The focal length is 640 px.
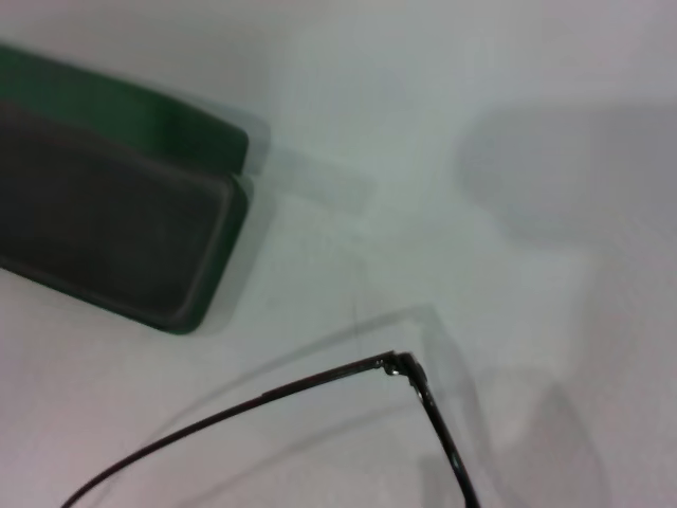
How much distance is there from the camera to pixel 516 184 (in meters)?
0.24

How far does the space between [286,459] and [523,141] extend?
5.87 inches

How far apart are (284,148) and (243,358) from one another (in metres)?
0.09

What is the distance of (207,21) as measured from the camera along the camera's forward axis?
276 millimetres

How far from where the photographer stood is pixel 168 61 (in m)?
0.28

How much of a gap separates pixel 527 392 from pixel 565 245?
5.5 centimetres

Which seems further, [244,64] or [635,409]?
[244,64]

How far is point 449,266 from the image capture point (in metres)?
0.24

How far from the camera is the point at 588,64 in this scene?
0.25 metres

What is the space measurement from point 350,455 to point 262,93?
14.8 centimetres

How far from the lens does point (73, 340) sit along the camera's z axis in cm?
25.8

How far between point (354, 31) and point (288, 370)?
0.459ft

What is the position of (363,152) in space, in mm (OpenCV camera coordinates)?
(7, -41, 254)

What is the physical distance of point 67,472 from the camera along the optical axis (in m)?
0.25

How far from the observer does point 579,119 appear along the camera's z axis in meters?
0.24

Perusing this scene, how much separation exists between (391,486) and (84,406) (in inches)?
4.83

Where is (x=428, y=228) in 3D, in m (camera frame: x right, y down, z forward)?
(0.032, -0.011, 0.245)

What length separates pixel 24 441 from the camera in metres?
0.25

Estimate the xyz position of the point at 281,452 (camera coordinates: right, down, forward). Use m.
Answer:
(-0.023, 0.073, 0.238)
